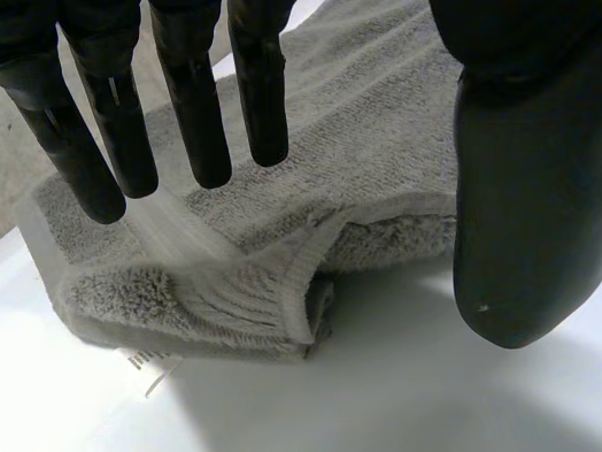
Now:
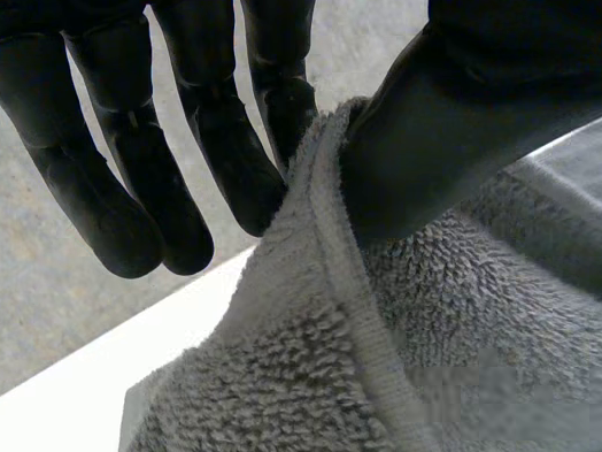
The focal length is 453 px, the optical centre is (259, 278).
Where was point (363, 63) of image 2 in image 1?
out of view
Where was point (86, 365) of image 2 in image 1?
[6, 248]
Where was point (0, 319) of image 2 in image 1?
out of view
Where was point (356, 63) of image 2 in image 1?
out of view
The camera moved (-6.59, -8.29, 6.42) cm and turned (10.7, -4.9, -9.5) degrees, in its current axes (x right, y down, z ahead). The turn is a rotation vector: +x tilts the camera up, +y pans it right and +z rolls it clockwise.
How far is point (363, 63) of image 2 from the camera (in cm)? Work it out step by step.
Same point in image 1: out of view, so can't triangulate
Depth by eye ≈ 65.4 cm
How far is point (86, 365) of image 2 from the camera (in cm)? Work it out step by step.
Same point in image 1: (6, 248)
Lens distortion: small
With the camera's turn undone = (6, 248) rotated by (-10.7, 4.9, 9.5) degrees = (56, 295)
Shift in y = 295 − 365 = -70 px
Pixels from centre = 295 − 278 = 17 px
Depth = (focal length × move down − pixels from centre × move ahead) / shift = (453 × (-8.29) − 17 × 6.42) / (-70) = (-3755.37 − 109.14) / (-70) = -3864.51 / (-70) = 55.2 cm
